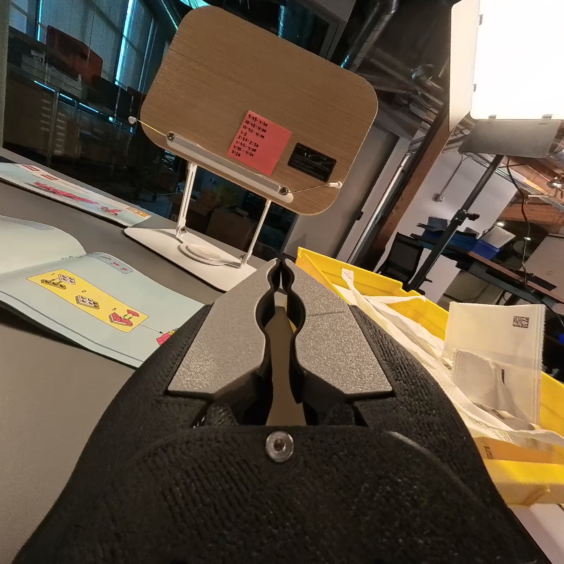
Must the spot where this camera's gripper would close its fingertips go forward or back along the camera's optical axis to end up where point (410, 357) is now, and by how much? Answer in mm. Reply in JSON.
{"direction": "back", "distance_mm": 79}

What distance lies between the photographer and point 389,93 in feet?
11.03

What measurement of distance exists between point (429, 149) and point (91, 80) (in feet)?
13.79

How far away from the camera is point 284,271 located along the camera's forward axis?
0.12 meters

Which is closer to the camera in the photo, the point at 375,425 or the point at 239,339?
the point at 375,425

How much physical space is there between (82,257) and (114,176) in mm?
4086

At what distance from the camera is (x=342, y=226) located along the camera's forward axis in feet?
13.50

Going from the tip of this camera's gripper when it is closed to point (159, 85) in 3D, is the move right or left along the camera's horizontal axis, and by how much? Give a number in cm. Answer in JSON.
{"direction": "left", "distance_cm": 19.4}

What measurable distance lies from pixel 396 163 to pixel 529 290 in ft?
8.81

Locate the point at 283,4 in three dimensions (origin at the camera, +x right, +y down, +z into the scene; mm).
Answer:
(12, -3272, 2788)

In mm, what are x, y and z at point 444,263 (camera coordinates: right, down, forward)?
(3343, -379, 4883)

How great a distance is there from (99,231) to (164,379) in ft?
1.26

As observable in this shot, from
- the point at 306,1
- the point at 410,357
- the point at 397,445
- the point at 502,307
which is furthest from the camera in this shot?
the point at 306,1

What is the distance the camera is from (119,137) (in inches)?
138.79

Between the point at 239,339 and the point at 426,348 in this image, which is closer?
the point at 239,339

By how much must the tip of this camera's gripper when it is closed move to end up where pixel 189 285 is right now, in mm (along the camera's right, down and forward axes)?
(-127, 19, 172)

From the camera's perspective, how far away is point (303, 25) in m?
3.02

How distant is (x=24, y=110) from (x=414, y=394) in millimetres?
4181

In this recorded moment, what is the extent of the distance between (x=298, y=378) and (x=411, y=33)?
3962 millimetres

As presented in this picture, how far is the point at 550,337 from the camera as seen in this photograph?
2.78m

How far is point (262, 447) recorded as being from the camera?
0.05m

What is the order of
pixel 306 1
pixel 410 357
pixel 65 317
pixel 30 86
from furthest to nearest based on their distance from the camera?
pixel 30 86 > pixel 306 1 > pixel 65 317 > pixel 410 357

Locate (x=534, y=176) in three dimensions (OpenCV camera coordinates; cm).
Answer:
(456.7, -189.8, 427.6)

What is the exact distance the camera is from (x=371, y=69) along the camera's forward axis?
114.26 inches

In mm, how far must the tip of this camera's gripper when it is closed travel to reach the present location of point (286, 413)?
134

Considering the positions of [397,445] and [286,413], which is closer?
[397,445]

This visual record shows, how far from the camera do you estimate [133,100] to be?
12.205ft
